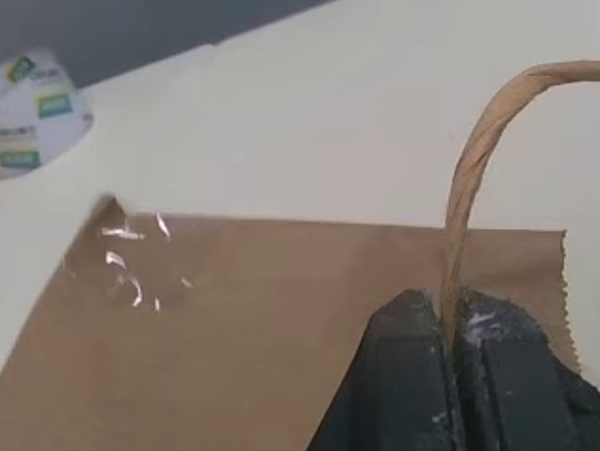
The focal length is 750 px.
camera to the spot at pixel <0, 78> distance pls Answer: Somewhere near 57.7 centimetres.
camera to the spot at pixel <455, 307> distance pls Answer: The camera is 8.5 centimetres from the spot at pixel <455, 307>.
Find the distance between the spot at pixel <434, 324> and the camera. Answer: Roughly 8.0 centimetres from the viewpoint.
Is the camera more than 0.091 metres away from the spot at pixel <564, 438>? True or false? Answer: false
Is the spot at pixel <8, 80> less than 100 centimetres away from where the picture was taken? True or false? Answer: true
